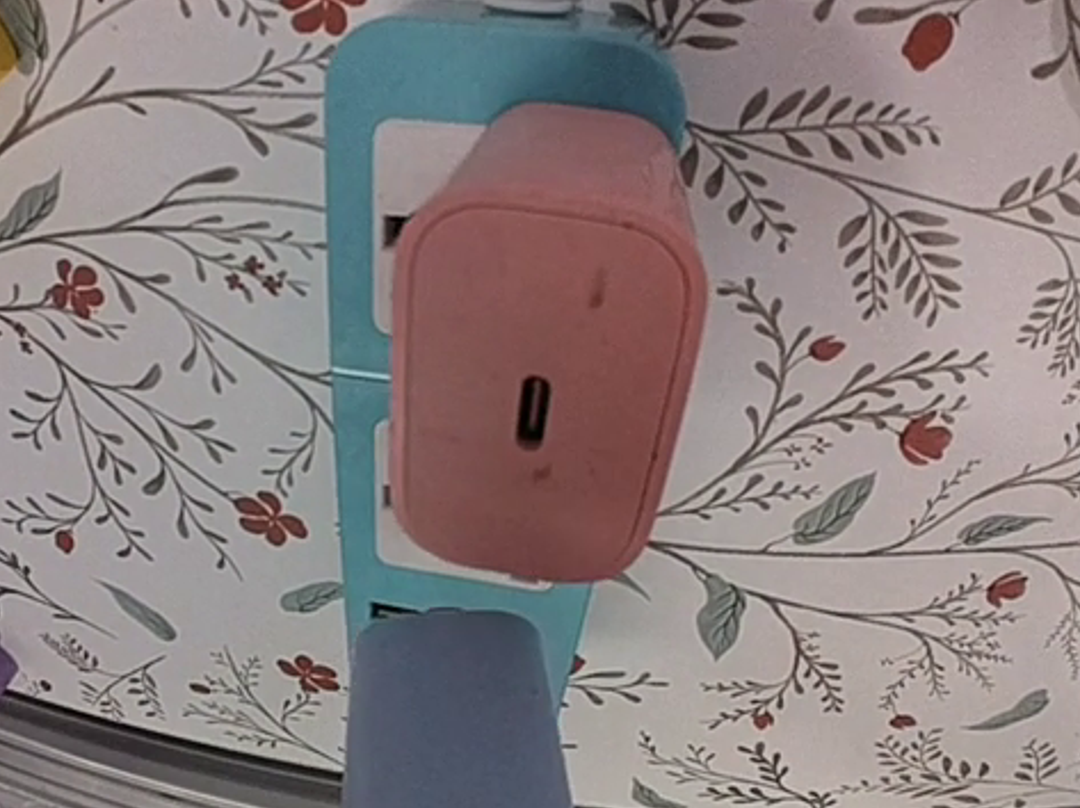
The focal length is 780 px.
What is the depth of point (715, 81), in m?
0.112
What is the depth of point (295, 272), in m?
0.150
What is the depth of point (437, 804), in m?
0.078
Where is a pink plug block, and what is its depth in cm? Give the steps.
Pixel: (551, 277)
Endpoints: (393, 319), (693, 362)
Size in pixels = sqrt((693 - 393)^2 + (362 - 319)^2) = 303 px
Actual size ≈ 2.7 cm
Depth = focal length * actual size / size in pixels = 780 * 2.7 / 303 = 7.0 cm
